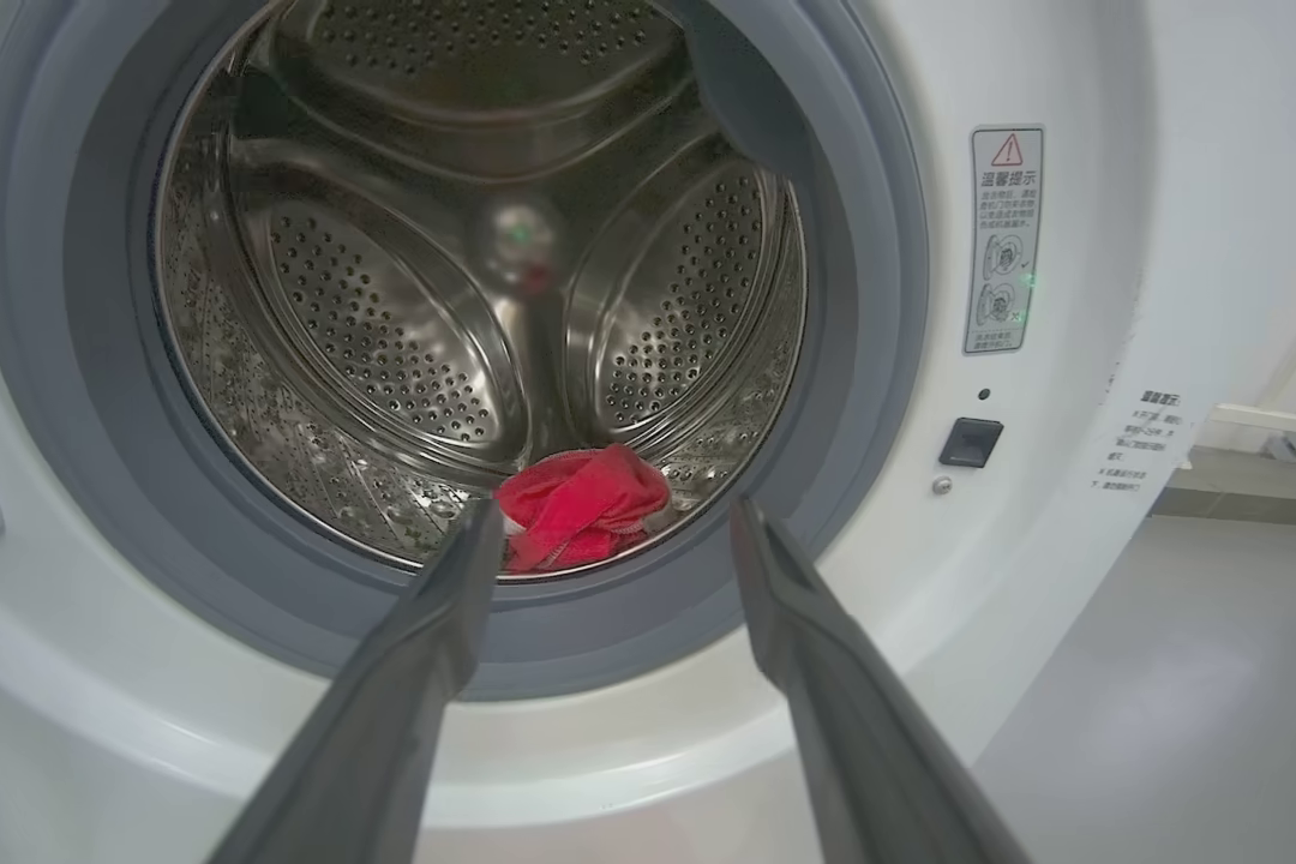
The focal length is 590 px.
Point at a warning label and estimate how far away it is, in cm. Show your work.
Location: (1005, 240)
Opposite edges: (999, 353), (1008, 126)
Size in pixels = sqrt((1008 - 999)**2 + (353 - 126)**2) = 227 px
True size ~ 8.1 cm
Depth = focal length * true size / size in pixels = 590 * 8.1 / 227 = 21.1 cm
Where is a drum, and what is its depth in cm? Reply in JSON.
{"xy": [388, 300], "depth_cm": 50.7}
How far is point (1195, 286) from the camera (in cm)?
19.7
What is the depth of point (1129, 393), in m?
0.215
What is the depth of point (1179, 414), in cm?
22.3
